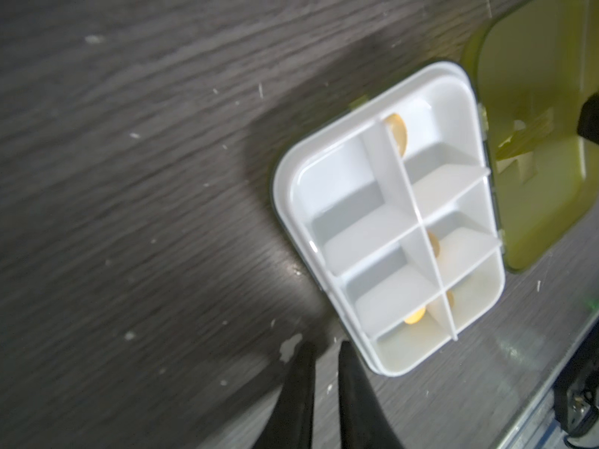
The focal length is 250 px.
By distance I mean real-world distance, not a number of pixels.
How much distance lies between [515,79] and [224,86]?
0.392 feet

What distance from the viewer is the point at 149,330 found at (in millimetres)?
74

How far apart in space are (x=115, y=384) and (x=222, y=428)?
3.7 centimetres

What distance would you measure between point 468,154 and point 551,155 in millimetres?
92

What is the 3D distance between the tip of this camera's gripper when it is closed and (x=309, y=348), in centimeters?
1.1

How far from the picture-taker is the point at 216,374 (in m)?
0.084

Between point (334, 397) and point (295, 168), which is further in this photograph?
point (334, 397)

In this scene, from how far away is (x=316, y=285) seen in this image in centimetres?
9.2

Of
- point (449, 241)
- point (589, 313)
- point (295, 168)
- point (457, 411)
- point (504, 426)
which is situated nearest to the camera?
point (295, 168)

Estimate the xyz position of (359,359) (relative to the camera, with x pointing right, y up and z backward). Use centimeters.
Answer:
(2.3, -4.6, -9.2)

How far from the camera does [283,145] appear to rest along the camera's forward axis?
0.250 ft

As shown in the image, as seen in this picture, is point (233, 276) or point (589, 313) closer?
point (233, 276)

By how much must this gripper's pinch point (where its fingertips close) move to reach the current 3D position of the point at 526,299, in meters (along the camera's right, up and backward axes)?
(0.146, -0.001, -0.063)

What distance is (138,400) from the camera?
0.251ft

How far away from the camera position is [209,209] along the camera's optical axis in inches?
2.85

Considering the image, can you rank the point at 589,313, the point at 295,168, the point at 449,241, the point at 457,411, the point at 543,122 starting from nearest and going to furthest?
the point at 295,168 < the point at 449,241 < the point at 543,122 < the point at 457,411 < the point at 589,313

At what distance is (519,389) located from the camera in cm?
18.3

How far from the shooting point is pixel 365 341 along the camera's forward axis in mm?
79

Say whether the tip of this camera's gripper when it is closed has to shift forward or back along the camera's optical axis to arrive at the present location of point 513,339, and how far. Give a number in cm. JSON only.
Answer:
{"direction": "forward", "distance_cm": 6.6}

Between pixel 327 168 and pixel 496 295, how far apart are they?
3.31 inches

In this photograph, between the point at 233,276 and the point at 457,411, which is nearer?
the point at 233,276

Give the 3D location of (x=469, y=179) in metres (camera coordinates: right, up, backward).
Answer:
(0.055, 0.014, -0.076)

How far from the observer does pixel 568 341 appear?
0.207 meters

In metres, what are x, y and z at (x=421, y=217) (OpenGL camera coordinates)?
(0.037, 0.002, -0.073)

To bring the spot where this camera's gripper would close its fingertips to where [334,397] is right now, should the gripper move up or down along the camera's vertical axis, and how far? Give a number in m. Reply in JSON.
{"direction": "down", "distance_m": 0.021}

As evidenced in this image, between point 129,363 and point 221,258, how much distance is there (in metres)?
0.035

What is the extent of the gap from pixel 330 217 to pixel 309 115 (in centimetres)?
3.1
